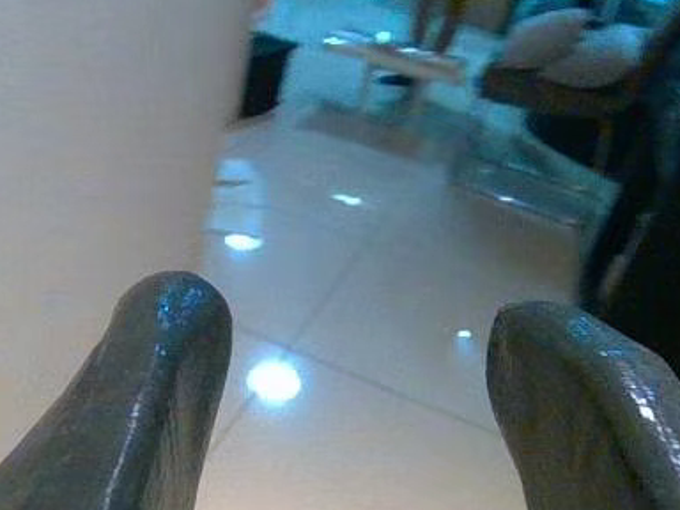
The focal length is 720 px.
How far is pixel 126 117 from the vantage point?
1.613ft

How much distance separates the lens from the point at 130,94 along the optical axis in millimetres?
486

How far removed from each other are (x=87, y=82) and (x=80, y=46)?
25mm

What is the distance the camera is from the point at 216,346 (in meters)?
0.088

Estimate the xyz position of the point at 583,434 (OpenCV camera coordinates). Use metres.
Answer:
(0.025, 0.019, 0.077)

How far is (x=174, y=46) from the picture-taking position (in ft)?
1.709

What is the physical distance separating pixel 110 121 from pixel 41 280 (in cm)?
11.5

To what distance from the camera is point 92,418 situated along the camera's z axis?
0.065 metres

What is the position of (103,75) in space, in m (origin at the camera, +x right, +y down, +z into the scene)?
(-0.150, -0.114, 0.449)

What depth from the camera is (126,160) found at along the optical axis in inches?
20.17

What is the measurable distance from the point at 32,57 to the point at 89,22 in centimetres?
5.0

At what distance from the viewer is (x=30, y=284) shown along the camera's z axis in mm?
455

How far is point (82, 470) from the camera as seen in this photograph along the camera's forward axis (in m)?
0.060

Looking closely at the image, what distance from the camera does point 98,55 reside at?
1.427 feet

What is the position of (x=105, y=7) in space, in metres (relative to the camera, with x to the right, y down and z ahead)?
(-0.141, -0.148, 0.425)

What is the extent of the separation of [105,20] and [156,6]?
0.058 meters
